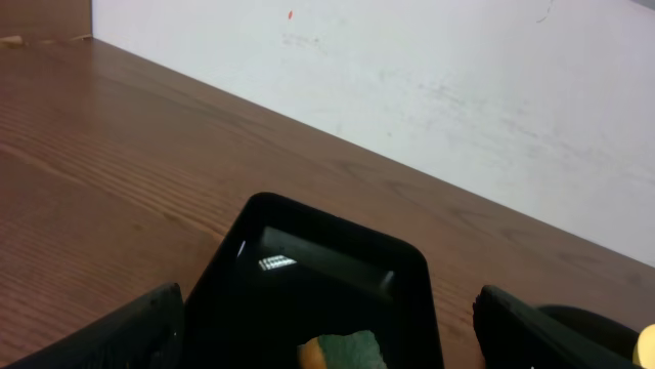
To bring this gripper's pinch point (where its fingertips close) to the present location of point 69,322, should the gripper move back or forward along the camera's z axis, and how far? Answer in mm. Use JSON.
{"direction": "forward", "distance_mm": 120}

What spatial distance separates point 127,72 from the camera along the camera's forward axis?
0.532m

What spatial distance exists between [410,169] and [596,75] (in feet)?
1.004

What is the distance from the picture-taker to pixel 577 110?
1.692 ft

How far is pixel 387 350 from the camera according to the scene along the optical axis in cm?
27.9

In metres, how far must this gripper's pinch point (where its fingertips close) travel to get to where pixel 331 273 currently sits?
0.239

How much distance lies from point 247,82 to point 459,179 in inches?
16.31

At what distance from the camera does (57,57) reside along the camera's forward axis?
49.2 centimetres

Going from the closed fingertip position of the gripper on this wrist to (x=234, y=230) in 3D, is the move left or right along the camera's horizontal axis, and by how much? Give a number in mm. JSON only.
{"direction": "left", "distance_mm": 82}

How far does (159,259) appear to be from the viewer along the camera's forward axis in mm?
276

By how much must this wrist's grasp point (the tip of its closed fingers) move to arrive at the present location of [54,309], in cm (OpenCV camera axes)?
(-18.2, 4.8, 12.3)

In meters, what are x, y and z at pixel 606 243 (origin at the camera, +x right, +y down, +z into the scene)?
(0.524, 0.110, 0.624)

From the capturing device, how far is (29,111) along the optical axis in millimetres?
373

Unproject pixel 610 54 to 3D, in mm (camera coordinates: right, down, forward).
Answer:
(404, -188, 474)

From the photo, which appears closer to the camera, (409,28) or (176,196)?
(176,196)

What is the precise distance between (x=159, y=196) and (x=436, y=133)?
435 millimetres

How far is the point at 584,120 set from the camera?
1.712ft

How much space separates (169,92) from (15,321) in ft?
1.302

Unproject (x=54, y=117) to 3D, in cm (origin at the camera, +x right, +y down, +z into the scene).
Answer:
(-31.8, -7.9, 37.9)

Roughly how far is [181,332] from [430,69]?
0.519 m

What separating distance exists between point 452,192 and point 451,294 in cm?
26.0

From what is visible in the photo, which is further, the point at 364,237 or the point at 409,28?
the point at 409,28

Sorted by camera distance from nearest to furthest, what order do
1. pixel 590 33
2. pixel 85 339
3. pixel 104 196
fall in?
1. pixel 85 339
2. pixel 104 196
3. pixel 590 33

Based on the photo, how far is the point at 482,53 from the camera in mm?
498

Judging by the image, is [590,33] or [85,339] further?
[590,33]

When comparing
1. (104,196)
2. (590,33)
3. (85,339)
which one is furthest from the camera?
(590,33)

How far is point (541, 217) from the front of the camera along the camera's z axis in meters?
0.615
